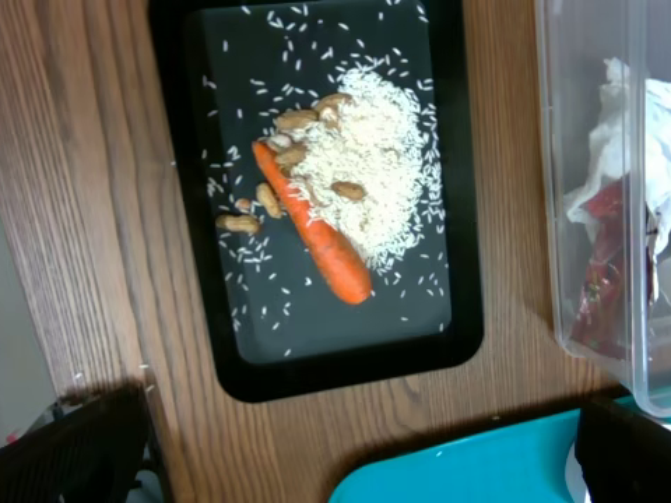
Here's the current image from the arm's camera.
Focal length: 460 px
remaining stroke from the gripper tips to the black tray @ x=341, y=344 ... 20.9 centimeters
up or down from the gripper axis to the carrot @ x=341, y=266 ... down
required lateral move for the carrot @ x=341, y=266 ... left
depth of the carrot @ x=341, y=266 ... 31.0 centimeters
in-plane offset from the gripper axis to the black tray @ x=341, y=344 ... left by 1.7 centimeters, down by 14.2 centimeters
